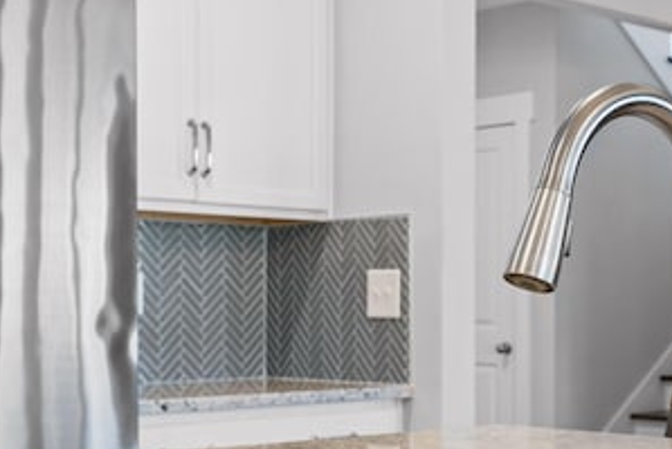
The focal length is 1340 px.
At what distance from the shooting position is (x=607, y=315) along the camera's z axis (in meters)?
6.05

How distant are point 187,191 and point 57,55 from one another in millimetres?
601

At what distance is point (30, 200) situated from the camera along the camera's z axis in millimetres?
2765

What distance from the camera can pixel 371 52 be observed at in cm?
359

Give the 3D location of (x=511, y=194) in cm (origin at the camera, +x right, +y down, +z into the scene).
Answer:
(78, -14, 599)

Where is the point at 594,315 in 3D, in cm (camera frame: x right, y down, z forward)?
(116, 41, 598)

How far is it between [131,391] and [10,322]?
317 mm

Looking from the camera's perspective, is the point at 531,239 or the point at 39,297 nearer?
the point at 531,239

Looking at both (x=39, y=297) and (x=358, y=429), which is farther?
(x=358, y=429)

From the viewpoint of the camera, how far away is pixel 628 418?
604 centimetres

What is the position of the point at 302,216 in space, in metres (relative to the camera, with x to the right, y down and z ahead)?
(-0.09, -0.02, 3.62)

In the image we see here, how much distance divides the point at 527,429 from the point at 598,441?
0.67 ft

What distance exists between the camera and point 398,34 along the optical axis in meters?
3.52

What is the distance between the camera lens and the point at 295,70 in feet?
11.8

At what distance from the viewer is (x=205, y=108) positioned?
133 inches

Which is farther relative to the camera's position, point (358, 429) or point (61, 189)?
point (358, 429)

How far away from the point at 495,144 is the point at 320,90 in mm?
2572

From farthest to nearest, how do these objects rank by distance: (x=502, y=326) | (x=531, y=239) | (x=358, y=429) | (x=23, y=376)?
(x=502, y=326)
(x=358, y=429)
(x=23, y=376)
(x=531, y=239)

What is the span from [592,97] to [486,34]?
5184mm

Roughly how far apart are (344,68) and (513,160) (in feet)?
8.10

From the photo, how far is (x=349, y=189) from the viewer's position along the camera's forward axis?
3629 millimetres

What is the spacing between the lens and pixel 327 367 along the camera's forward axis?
12.2ft

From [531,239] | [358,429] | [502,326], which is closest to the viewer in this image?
[531,239]
